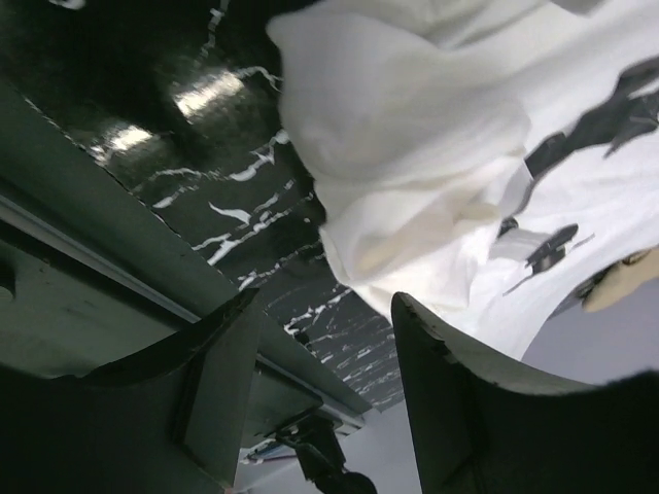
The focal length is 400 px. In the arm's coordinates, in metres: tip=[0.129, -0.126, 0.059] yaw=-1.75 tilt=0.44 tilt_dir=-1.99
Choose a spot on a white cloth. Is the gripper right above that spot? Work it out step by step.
White cloth: pixel (443, 148)
Spot straight below the gripper: (274, 197)
Offset right in the image ≈ 0.064 m
Offset up in the image ≈ 0.028 m
Image right, in the arm's axes = (cos(yaw), sin(yaw)) = (cos(-1.75), sin(-1.75)) = (-0.178, -0.984)
Image up, in the arm's axes = (-sin(yaw), cos(yaw)) = (0.984, -0.178)
Move = offset right × image right + offset up × image up = 0.064 × (-0.178, -0.984) + 0.028 × (0.984, -0.178) = (0.016, -0.068) m
Target = tip + move = (0.129, -0.126) + (0.016, -0.068) = (0.145, -0.194) m
Length of the move = √(0.016² + (-0.068)²) = 0.070 m
Lined up (within 0.02 m)? 0.070 ≥ 0.02, so no
